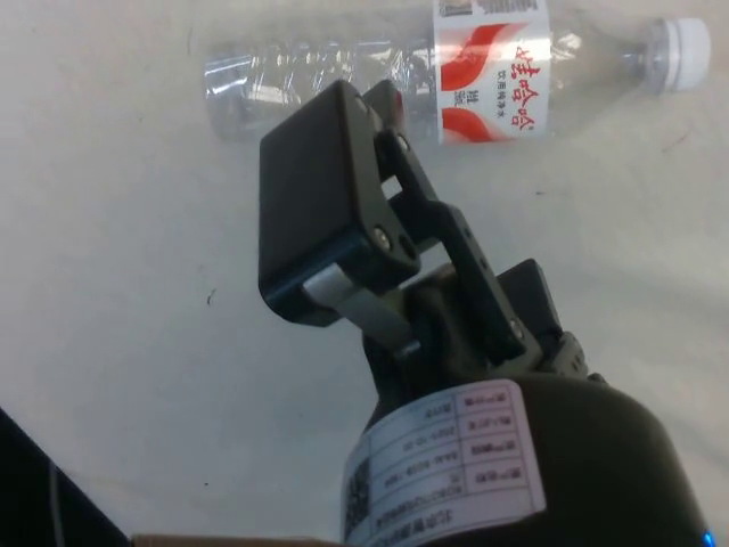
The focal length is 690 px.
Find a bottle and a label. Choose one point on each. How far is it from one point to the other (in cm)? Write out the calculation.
Bottle: pixel (486, 71), depth: about 29.8 cm
Label: pixel (492, 42), depth: about 29.4 cm
Gap in the image plane: about 1.1 cm
Depth gap = 29.8 - 29.4 = 0.4 cm
Total distance = sqrt(gap in the image plane^2 + depth gap^2) = sqrt(1.1^2 + 0.4^2) = 1.2 cm
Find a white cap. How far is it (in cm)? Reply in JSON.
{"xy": [687, 45], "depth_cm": 30.3}
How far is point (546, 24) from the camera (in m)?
0.292
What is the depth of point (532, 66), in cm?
29.6
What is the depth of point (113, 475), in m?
0.606
